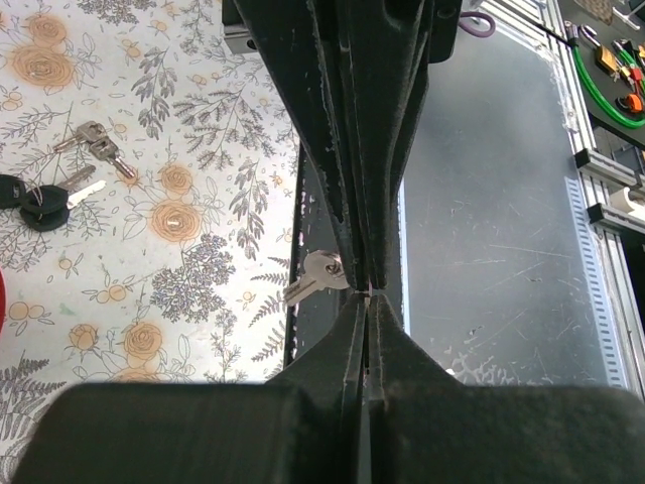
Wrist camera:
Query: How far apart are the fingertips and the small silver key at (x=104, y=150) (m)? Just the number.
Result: 0.332
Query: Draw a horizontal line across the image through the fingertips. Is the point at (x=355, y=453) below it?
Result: yes
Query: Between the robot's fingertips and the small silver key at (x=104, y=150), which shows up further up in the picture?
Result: the small silver key at (x=104, y=150)
